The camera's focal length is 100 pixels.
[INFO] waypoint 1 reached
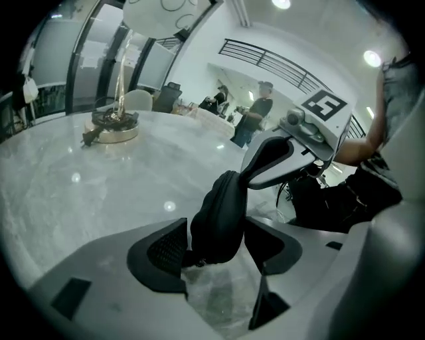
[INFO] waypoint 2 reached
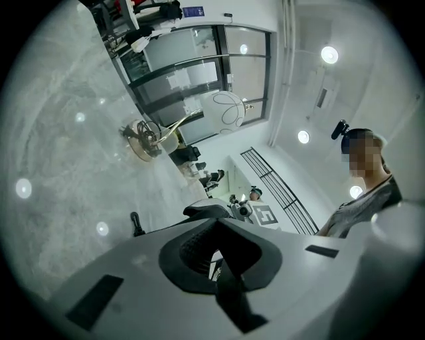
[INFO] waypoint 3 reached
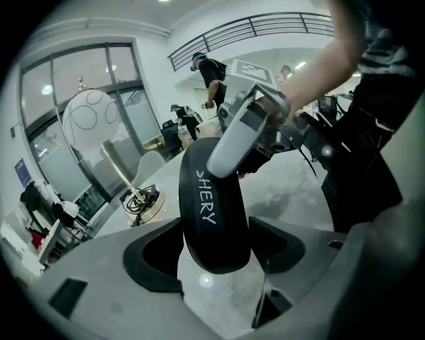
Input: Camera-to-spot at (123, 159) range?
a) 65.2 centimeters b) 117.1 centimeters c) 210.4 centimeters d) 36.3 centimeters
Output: c
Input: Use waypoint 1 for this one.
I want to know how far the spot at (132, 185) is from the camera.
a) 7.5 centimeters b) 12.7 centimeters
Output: b
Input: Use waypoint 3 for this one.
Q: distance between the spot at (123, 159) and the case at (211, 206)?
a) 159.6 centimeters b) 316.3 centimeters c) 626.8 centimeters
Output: b
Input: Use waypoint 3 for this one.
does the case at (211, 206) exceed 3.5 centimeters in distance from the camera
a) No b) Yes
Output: b
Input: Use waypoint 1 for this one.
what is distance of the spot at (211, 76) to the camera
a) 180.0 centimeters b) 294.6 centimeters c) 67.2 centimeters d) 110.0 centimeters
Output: b
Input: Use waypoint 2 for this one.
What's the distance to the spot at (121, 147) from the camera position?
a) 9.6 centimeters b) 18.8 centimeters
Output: b
